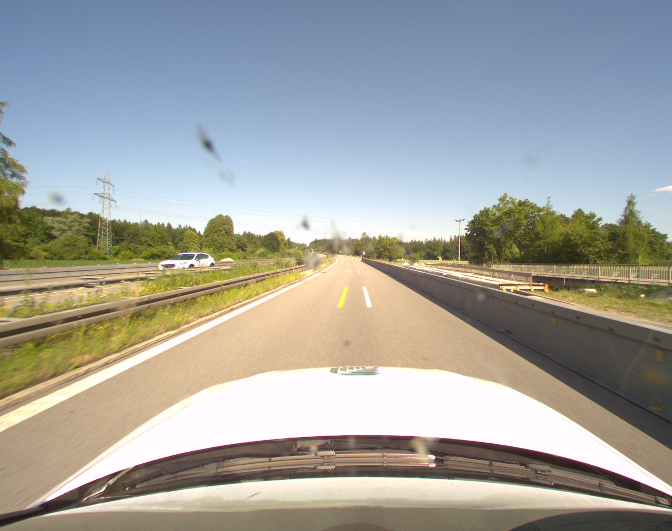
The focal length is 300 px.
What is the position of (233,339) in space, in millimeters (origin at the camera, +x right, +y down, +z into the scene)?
(-1938, 1371, 5819)

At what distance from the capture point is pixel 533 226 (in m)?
46.9

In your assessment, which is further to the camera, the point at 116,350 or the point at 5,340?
the point at 116,350

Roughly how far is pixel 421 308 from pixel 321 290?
596 cm

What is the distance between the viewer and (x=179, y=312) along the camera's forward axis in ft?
24.1

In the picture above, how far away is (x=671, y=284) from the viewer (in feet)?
27.0

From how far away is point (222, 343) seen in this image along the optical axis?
5.57 m

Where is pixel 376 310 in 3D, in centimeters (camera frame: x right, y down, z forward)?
(115, 122, 828)

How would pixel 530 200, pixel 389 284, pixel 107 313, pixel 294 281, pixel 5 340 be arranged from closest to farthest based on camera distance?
pixel 5 340
pixel 107 313
pixel 389 284
pixel 294 281
pixel 530 200

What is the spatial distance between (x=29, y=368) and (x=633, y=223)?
48.1 m

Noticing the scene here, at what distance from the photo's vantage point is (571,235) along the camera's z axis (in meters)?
37.6

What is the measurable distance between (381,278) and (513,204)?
53366 mm

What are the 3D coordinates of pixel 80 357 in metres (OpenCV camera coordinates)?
(-3.53, 1.25, 4.37)

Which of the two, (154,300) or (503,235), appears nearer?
(154,300)

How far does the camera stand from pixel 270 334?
5.97 m

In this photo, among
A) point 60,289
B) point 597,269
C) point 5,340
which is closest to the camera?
point 5,340

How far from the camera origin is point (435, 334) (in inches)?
223

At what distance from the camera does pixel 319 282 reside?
1758 cm

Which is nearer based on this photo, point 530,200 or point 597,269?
point 597,269

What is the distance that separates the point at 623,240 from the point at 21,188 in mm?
53787

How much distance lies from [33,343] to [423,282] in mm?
11519

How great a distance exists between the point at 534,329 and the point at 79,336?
7193mm

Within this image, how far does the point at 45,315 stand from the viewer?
15.7 feet
